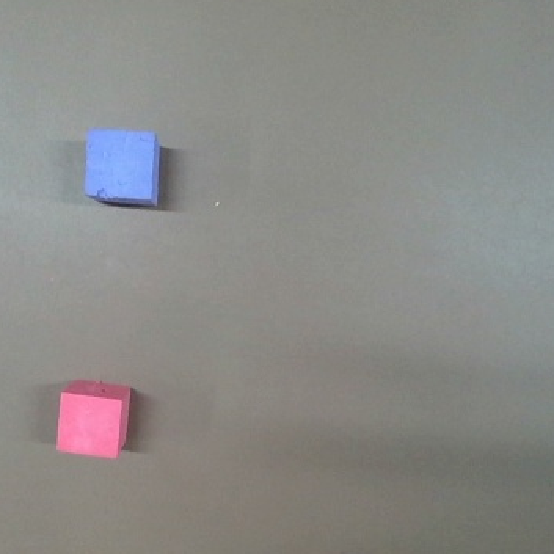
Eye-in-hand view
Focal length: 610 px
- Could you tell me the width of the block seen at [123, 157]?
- 6.4 cm
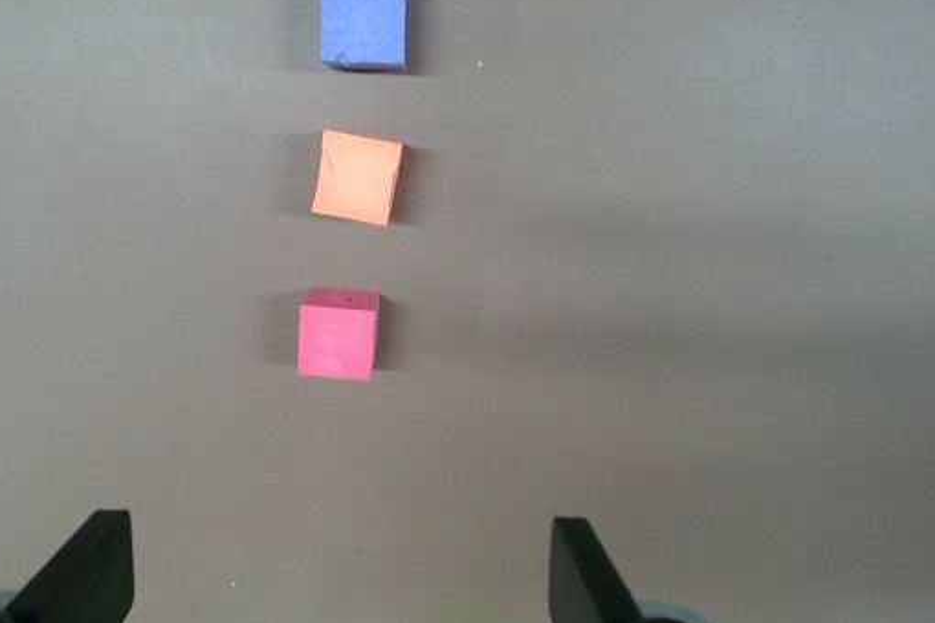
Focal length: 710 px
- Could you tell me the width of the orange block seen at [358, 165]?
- 5.7 cm
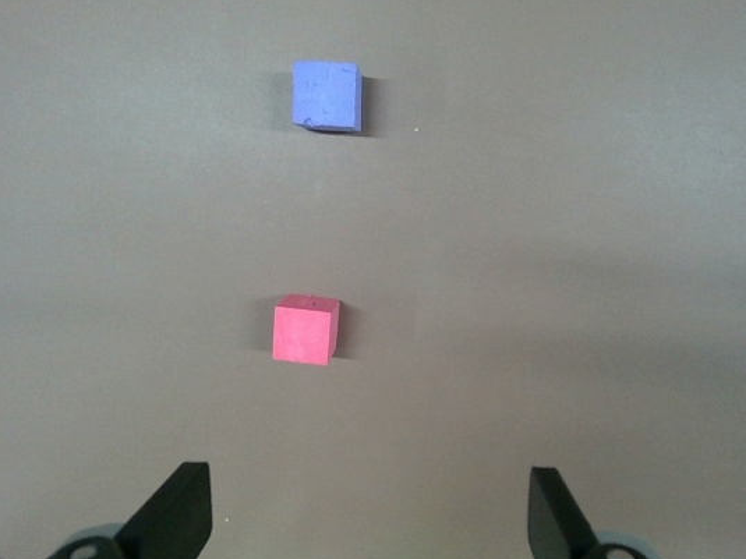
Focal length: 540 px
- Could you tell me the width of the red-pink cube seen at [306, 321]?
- 6.6 cm
